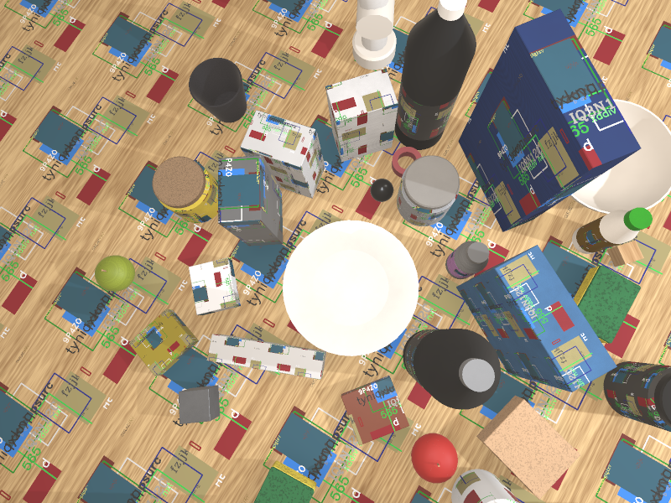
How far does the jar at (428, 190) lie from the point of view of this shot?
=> 65.5 centimeters
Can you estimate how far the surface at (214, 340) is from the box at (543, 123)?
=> 56.1 centimeters
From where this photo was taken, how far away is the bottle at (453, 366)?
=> 44.6 centimeters
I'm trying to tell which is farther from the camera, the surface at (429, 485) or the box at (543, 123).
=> The surface at (429, 485)
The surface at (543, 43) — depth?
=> 48.2 centimeters
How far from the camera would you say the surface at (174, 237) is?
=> 78.4 centimeters
